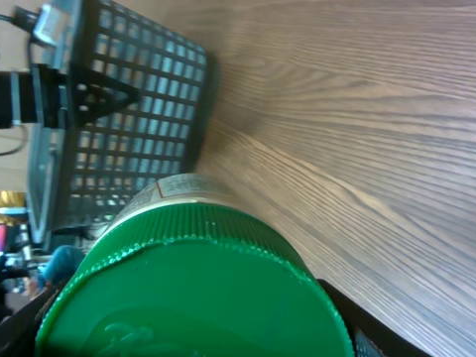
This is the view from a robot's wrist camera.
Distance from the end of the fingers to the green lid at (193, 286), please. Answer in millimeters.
roughly 33 mm
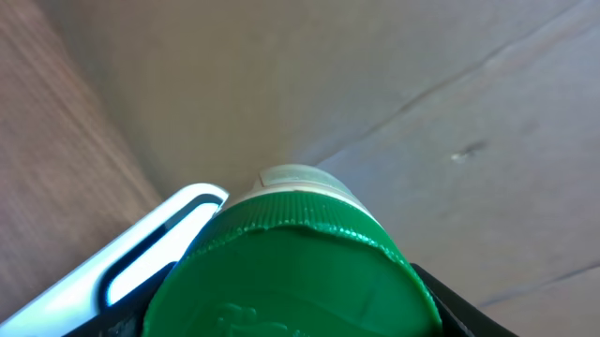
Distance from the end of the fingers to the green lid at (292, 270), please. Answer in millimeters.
roughly 33 mm
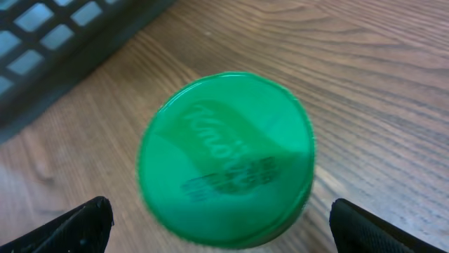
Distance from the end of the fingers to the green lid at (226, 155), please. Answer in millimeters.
roughly 29 mm
